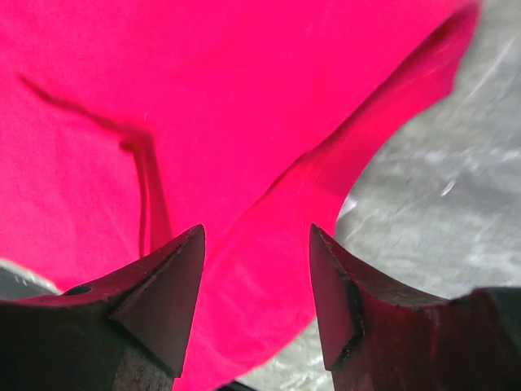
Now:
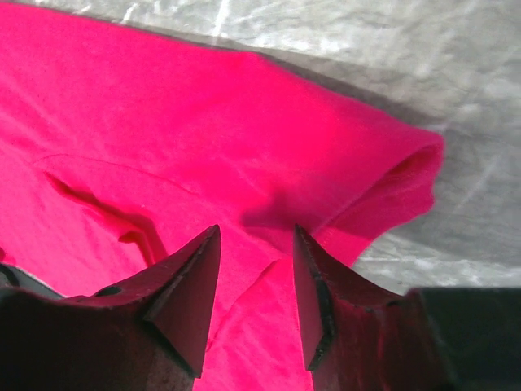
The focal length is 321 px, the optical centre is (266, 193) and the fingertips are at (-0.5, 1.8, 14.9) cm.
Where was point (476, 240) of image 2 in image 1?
[482, 128]
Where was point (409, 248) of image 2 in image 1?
[421, 143]
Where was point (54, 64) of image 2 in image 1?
out of view
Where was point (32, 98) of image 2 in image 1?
out of view
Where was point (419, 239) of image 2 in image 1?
[431, 132]
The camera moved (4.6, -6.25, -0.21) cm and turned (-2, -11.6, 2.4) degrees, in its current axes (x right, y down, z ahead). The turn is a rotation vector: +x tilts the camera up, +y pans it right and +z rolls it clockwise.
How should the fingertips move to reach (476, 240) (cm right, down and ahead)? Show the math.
In image 1: (482, 128)
Lens distortion: small
Corrected for the turn = (482, 128) rotated by (2, 11.6, -2.4) degrees = (592, 91)
Disparity in y = 91 - 240 = -149 px
Pixels from centre = 91 - 193 = -102 px
Depth = (focal length * move down - pixels from centre * move ahead) / disparity = (321 * (-6.25) - (-102) * (-0.21)) / (-149) = (-2006.25 - 21.42) / (-149) = -2027.67 / (-149) = 13.6 cm
Right of the camera = (x - centre x) * depth / focal length = (476 - 266) * 13.6 / 321 = 8.9 cm
Down from the camera = (y - centre y) * depth / focal length = (240 - 193) * 13.6 / 321 = 2.0 cm
Offset = (right, down, depth) - fingertips = (8.9, 2.0, 13.6) - (-0.5, 1.8, 14.9) = (9.4, 0.2, -1.3) cm
Between the fingers? no
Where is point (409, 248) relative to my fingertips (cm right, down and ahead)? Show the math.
In image 1: (421, 143)
Lens distortion: small
Corrected for the turn = (421, 143) rotated by (2, 11.6, -2.4) degrees = (510, 115)
Disparity in y = 115 - 248 = -133 px
Pixels from centre = 115 - 193 = -78 px
Depth = (focal length * move down - pixels from centre * move ahead) / disparity = (321 * (-6.25) - (-78) * (-0.21)) / (-133) = (-2006.25 - 16.38) / (-133) = -2022.63 / (-133) = 15.2 cm
Right of the camera = (x - centre x) * depth / focal length = (409 - 266) * 15.2 / 321 = 6.8 cm
Down from the camera = (y - centre y) * depth / focal length = (248 - 193) * 15.2 / 321 = 2.6 cm
Offset = (right, down, depth) - fingertips = (6.8, 2.6, 15.2) - (-0.5, 1.8, 14.9) = (7.3, 0.8, 0.3) cm
Between the fingers? no
